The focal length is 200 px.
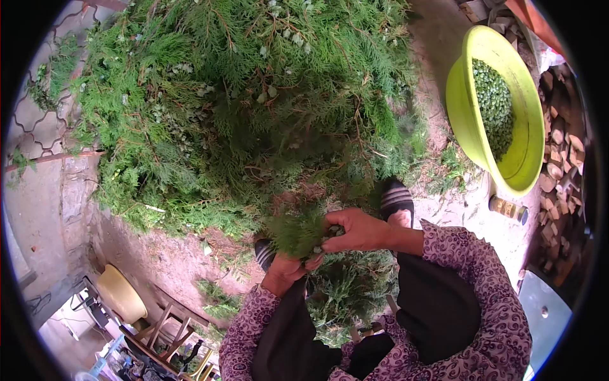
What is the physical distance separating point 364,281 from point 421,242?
337 mm

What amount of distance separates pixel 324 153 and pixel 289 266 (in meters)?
0.26

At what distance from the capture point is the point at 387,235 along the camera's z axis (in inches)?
10.50

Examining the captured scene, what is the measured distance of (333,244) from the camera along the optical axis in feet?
0.96

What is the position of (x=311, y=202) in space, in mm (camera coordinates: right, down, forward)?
(29, 34, 501)

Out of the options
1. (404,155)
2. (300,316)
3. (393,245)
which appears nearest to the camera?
(393,245)

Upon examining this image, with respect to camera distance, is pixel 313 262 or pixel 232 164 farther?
pixel 232 164

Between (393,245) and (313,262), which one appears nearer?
(393,245)

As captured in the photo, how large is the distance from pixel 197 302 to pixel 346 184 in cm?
78.8

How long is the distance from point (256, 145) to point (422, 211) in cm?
48.5

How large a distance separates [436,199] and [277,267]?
1.567 ft

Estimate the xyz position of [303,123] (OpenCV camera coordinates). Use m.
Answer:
(0.004, -0.105, 0.298)

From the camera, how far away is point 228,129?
0.33m

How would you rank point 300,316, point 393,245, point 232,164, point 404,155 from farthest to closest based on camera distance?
1. point 404,155
2. point 232,164
3. point 300,316
4. point 393,245

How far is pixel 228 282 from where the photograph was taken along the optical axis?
0.61m

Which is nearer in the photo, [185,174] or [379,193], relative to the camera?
[185,174]

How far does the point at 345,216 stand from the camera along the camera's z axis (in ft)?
0.98

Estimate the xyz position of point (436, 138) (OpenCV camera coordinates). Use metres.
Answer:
(0.382, -0.145, 0.437)

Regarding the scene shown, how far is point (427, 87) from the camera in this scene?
0.40m

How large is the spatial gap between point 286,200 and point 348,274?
0.28m

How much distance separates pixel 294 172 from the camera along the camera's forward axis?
473 millimetres

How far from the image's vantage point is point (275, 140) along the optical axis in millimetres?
391

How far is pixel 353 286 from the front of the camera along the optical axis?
522 millimetres
